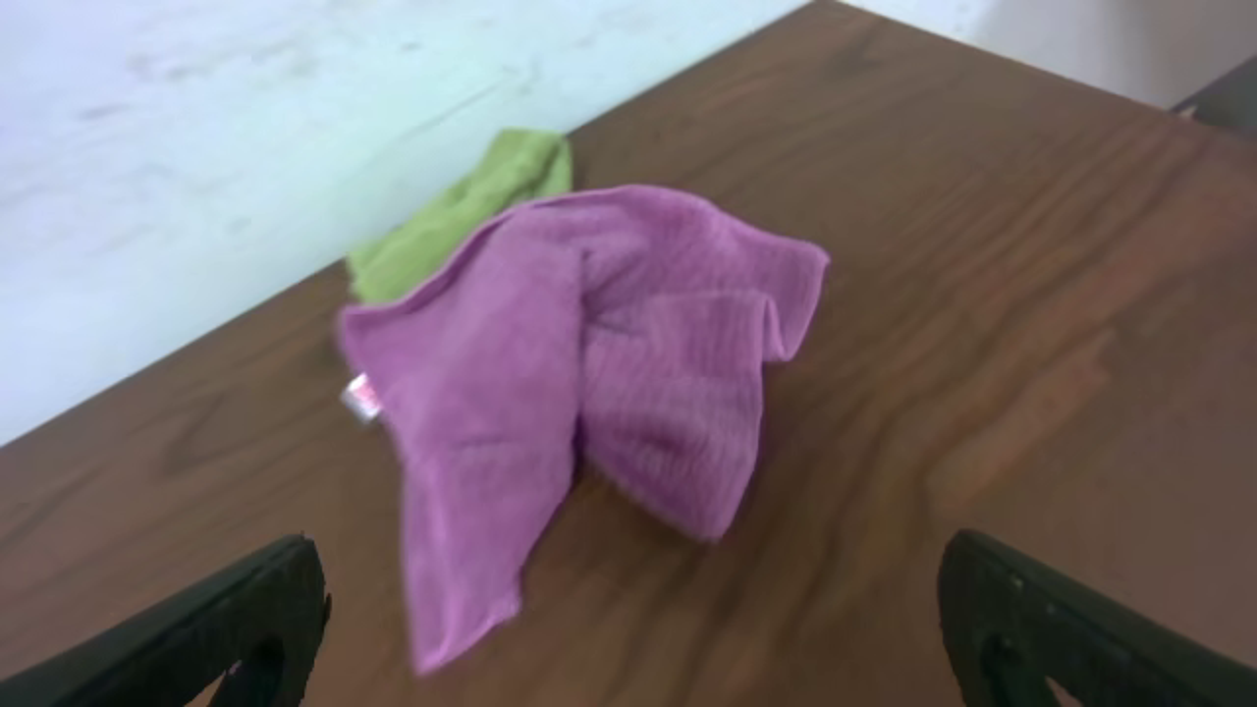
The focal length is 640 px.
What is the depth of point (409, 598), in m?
0.254
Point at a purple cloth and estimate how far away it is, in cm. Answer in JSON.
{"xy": [609, 311], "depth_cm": 31.9}
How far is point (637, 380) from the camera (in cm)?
28.4
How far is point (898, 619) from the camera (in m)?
0.222
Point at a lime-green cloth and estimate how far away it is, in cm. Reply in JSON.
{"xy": [521, 173], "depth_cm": 35.7}
